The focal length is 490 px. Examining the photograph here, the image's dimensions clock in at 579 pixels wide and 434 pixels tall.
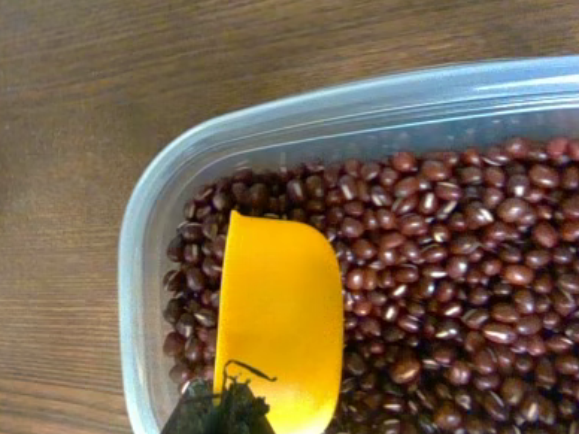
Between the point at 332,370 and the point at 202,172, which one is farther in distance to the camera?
the point at 202,172

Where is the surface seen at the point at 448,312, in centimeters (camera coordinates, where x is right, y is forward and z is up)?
(4.7, 15.2, -2.9)

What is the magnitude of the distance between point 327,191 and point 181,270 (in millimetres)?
53

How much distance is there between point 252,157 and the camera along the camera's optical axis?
147mm

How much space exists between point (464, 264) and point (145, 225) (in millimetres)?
95

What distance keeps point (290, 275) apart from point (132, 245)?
0.05m

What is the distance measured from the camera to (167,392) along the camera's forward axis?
0.465 ft

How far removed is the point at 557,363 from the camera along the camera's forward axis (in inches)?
5.73

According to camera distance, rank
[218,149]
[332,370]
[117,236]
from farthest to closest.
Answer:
[117,236]
[218,149]
[332,370]

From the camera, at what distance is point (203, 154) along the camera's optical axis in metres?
0.14

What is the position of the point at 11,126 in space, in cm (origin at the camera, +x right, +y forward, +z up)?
(-14.8, 24.1, 4.9)

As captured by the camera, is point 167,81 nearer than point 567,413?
No

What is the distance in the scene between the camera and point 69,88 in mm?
234

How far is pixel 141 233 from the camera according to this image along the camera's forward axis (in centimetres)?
13.9

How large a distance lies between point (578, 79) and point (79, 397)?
227 millimetres

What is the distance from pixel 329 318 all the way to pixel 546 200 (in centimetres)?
7.4

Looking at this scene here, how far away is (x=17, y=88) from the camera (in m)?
0.24

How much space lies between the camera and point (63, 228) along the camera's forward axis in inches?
9.02

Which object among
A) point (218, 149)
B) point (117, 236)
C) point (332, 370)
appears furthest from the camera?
point (117, 236)

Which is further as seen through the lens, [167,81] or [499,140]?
[167,81]

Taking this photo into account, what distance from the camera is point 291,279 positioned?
11.6cm

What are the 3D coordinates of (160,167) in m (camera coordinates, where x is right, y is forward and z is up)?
(-0.038, 0.138, 0.014)

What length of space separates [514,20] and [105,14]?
181 mm
